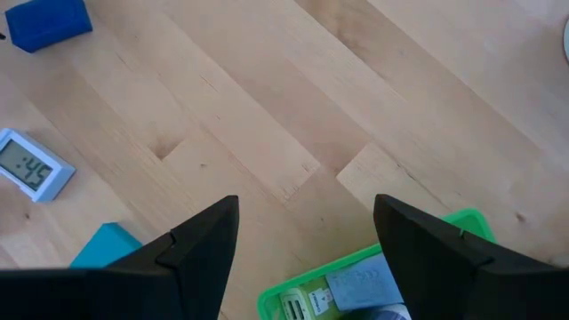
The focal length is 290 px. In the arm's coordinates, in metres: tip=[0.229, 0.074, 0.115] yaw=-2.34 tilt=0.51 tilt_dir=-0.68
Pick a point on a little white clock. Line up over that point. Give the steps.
Little white clock: at (35, 166)
Where the gripper would land: (303, 205)
Offset right in the image: about -0.219 m
Offset up in the image: about 0.030 m
Image right, in the arm's axes = (cos(yaw), sin(yaw)) = (cos(-2.34), sin(-2.34)) = (-0.696, -0.718)
Image up, in the arm's axes = (-sin(yaw), cos(yaw)) = (0.718, -0.696)
Move = offset right * image right + offset up * image up = -0.219 * (-0.696, -0.718) + 0.030 * (0.718, -0.696) = (0.174, 0.136) m
Target = tip + move = (0.229, 0.074) + (0.174, 0.136) = (0.403, 0.210) m
Distance to move = sqrt(0.174^2 + 0.136^2) = 0.221 m
Lined up before moving (within 0.02 m)? 0.221 >= 0.02, so no
